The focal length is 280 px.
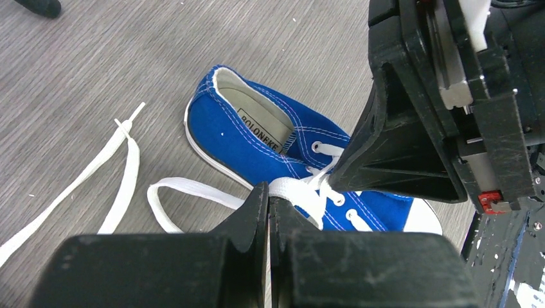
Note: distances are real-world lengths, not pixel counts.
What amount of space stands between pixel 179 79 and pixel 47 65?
0.096 meters

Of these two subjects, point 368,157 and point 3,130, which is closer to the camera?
point 368,157

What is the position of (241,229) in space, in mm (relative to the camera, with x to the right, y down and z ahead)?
(-9, 22, 82)

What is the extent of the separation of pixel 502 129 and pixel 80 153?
248mm

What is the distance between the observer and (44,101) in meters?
0.205

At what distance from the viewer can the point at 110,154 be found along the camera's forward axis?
210 mm

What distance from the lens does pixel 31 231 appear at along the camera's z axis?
0.605 ft

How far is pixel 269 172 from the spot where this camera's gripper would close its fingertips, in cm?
5.1

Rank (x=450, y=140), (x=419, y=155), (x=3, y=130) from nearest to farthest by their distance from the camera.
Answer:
(x=450, y=140) < (x=419, y=155) < (x=3, y=130)

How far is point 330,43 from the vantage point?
0.289m

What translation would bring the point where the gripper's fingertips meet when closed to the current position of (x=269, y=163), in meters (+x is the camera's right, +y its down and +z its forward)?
(0.001, -0.012, 0.047)

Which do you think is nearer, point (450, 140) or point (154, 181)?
point (450, 140)

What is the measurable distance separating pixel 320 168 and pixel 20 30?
0.821 ft

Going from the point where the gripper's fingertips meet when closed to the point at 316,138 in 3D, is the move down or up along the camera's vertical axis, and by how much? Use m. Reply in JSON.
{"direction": "up", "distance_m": 0.031}

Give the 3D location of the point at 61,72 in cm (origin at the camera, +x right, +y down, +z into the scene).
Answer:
(-16.2, -6.4, 21.1)

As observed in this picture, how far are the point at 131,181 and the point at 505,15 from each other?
23.1 cm

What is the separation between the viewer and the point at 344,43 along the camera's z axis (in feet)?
0.967

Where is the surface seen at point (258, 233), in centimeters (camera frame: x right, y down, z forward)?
(-0.4, 2.2, 7.9)

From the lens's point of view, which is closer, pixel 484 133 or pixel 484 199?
pixel 484 133

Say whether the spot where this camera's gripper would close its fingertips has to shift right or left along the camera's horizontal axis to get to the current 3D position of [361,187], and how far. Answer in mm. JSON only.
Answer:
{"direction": "right", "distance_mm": 61}

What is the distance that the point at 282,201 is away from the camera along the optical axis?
4.37 inches

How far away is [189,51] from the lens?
243 millimetres

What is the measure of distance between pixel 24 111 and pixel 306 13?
259mm

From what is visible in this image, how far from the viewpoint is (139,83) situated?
0.227m

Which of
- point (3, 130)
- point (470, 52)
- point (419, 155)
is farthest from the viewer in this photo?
point (3, 130)

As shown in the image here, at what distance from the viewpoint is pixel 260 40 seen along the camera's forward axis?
265 mm

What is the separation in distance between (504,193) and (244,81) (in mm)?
144
